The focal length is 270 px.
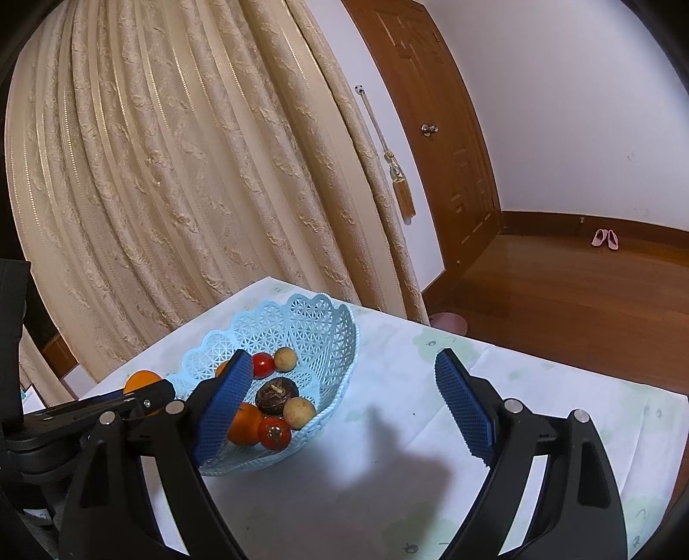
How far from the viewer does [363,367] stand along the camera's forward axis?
0.766 feet

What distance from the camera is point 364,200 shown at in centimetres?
87.9

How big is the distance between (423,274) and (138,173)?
134.2 cm

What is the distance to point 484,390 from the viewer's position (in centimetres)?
7.7

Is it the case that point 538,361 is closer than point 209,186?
Yes

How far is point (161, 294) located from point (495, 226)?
7.378 feet

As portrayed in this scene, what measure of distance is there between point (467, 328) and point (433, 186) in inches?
31.27

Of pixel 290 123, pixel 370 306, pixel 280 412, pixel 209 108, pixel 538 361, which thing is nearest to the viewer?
pixel 538 361

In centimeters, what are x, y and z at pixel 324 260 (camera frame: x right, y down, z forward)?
(-5.7, -7.4, 88.2)

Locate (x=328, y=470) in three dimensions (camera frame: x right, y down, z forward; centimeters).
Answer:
(-0.9, 12.9, 14.9)

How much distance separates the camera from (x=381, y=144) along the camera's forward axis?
1.084 metres

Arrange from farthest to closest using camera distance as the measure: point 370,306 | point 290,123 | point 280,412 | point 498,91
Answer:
1. point 498,91
2. point 370,306
3. point 290,123
4. point 280,412

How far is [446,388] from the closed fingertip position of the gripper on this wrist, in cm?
5.4

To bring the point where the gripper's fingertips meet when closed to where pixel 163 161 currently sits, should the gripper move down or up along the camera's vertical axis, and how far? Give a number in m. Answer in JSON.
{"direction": "up", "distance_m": 0.341}

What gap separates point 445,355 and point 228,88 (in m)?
0.894

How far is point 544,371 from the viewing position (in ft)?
0.474

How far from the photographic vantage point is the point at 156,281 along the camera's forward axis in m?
0.560

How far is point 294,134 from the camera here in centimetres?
77.7

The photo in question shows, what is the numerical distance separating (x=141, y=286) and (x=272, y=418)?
70.2 cm

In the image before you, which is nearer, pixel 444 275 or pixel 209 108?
pixel 209 108

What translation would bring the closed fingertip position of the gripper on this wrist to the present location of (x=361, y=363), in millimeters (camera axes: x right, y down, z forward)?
(18, 39, 108)

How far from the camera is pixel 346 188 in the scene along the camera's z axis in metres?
0.837

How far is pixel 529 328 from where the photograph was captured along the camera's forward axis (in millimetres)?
1057

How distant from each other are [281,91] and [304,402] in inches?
36.26

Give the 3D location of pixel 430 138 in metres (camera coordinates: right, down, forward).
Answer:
(0.515, -0.831, 1.306)

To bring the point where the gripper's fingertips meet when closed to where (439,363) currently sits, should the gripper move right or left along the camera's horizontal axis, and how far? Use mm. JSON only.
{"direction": "right", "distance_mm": 42}

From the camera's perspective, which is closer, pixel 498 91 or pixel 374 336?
pixel 374 336
